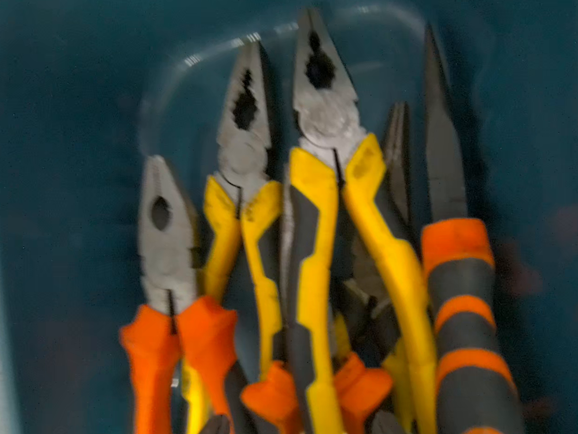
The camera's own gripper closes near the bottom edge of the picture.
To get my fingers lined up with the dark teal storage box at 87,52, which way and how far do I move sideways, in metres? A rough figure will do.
Left 0.08m.
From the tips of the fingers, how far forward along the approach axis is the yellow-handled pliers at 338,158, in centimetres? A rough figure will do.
5cm.
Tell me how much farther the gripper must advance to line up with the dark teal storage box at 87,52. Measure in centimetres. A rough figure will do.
9cm.
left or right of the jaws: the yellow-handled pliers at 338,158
Right.
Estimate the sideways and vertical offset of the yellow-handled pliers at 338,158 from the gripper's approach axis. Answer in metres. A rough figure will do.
Right 0.02m, then up 0.07m.
